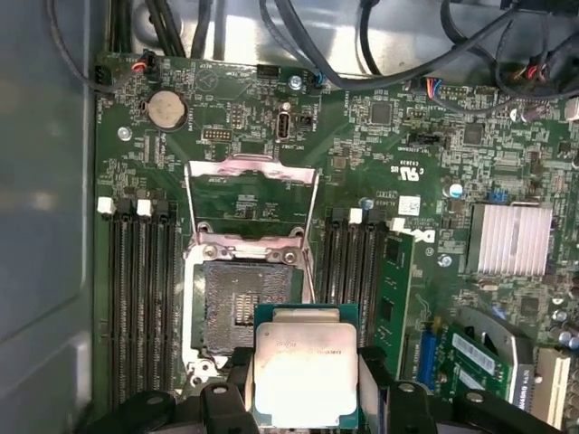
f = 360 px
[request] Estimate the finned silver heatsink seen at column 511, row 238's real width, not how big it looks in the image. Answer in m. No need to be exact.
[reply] Looks like 0.05 m.
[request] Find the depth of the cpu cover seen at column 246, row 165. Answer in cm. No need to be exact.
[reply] It's about 16 cm away.
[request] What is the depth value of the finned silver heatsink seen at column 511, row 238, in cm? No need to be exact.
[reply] Around 21 cm.
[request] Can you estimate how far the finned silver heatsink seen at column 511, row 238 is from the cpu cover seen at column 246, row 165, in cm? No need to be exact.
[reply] The distance is about 16 cm.
